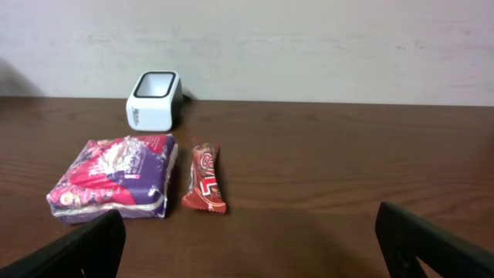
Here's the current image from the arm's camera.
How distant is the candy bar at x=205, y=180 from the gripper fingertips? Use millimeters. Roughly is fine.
Approximately 223 millimeters

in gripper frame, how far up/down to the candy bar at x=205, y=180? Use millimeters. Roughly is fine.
106 millimeters down

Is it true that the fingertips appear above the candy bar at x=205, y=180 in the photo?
No

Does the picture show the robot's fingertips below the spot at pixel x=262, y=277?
No

